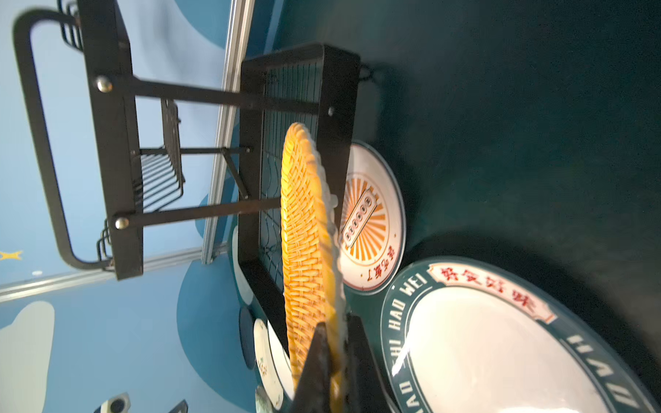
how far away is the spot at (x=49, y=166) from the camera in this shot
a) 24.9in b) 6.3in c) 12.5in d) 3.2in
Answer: b) 6.3in
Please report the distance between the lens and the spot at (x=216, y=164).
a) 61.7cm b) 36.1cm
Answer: a) 61.7cm
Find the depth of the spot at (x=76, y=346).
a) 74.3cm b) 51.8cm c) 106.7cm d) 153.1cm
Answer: a) 74.3cm
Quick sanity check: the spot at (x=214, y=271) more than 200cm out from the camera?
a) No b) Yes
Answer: a) No
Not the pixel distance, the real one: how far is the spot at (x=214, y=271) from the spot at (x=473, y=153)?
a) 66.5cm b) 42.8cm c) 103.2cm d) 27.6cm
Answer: c) 103.2cm
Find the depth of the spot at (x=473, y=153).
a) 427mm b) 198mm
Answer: b) 198mm
